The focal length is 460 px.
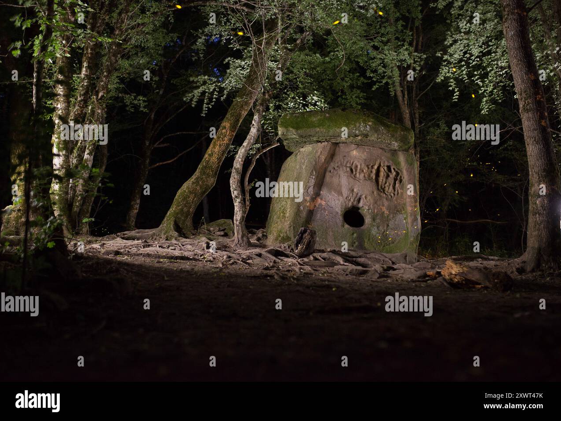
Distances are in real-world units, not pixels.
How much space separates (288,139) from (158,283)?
18.3 feet

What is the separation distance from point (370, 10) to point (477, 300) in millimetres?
8176

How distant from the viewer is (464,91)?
692 inches

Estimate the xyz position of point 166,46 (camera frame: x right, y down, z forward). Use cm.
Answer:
(-421, -605, 1703)

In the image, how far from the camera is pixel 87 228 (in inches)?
457

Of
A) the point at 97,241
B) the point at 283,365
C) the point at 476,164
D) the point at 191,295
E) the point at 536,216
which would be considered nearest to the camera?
the point at 283,365

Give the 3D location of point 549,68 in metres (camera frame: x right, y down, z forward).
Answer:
(6.49, -3.41, 11.15)

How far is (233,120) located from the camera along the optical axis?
11.5 meters

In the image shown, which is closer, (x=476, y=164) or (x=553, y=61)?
(x=553, y=61)

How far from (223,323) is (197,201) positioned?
7869 millimetres

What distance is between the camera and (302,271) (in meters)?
7.42

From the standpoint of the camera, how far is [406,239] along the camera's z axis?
10.1m

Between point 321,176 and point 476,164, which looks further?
point 476,164

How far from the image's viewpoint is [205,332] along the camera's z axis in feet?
11.9

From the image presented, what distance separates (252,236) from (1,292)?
7486 millimetres

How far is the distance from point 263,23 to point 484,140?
11.4 metres

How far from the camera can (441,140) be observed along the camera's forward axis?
16611 millimetres

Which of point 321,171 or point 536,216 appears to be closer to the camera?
point 536,216

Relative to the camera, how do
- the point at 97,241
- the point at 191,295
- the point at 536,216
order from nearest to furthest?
1. the point at 191,295
2. the point at 536,216
3. the point at 97,241

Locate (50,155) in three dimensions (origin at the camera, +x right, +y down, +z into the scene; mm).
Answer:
(-2358, -567, 4724)

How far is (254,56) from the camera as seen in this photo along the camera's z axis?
10.9m

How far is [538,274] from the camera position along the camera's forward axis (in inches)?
318

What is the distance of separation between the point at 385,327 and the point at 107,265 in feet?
14.3
